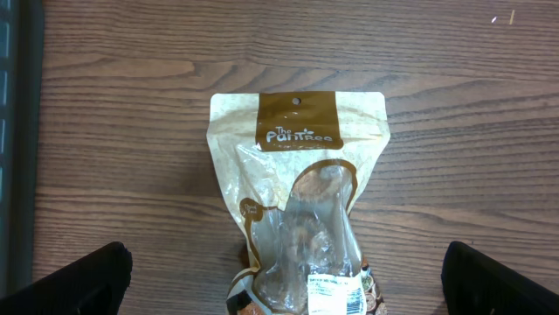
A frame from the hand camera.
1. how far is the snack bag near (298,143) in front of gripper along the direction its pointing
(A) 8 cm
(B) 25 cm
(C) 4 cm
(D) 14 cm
D
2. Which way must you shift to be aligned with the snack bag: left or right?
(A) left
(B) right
B
